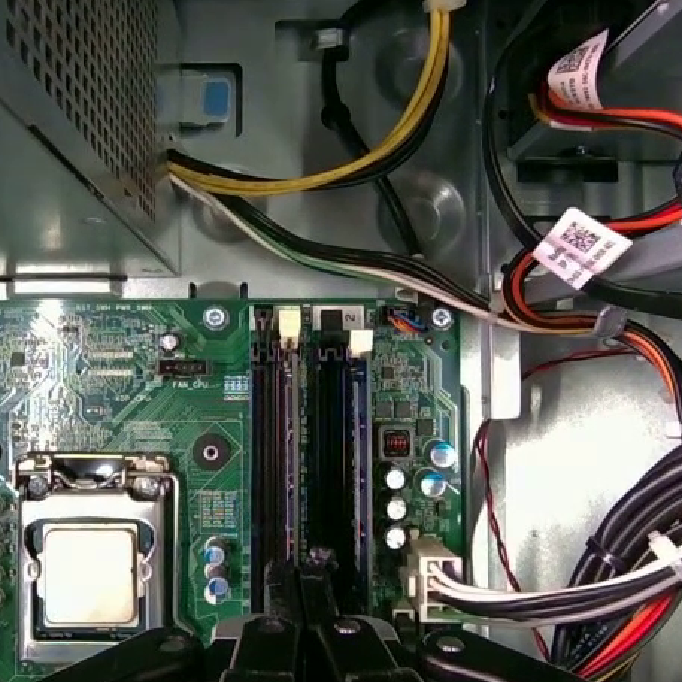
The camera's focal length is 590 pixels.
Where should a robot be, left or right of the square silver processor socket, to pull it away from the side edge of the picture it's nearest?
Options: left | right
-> right
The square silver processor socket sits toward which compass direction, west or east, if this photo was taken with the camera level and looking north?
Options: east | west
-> west
